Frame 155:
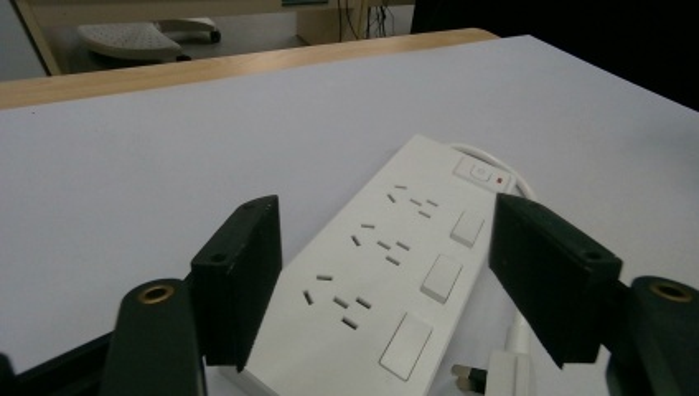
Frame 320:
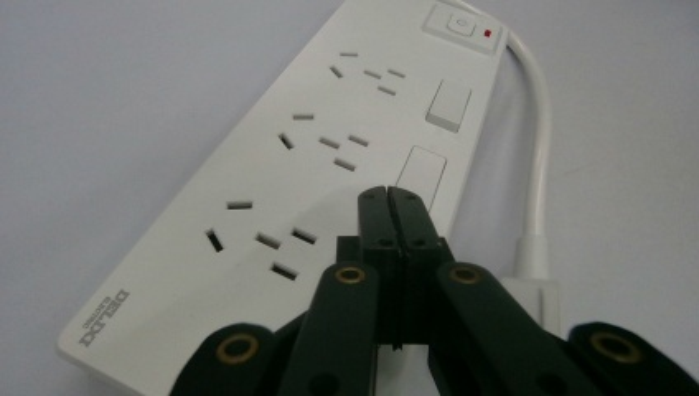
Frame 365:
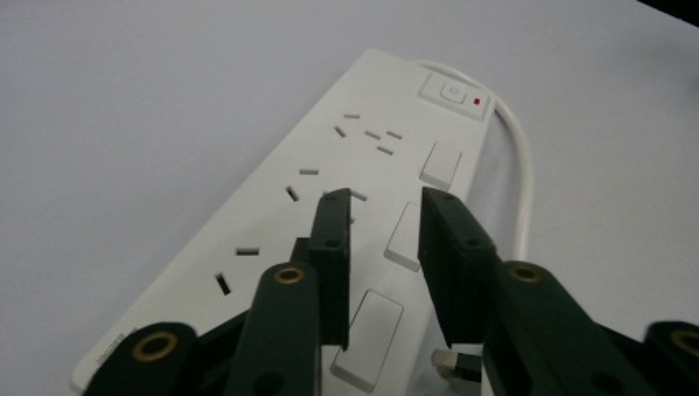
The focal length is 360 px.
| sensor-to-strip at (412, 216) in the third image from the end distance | 8.6 inches |
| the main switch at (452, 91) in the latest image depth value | 8.0 inches |
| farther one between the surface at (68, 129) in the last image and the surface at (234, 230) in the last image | the surface at (68, 129) in the last image |
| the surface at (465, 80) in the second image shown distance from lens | 6.3 inches |
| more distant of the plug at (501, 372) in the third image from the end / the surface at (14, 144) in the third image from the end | the surface at (14, 144) in the third image from the end |
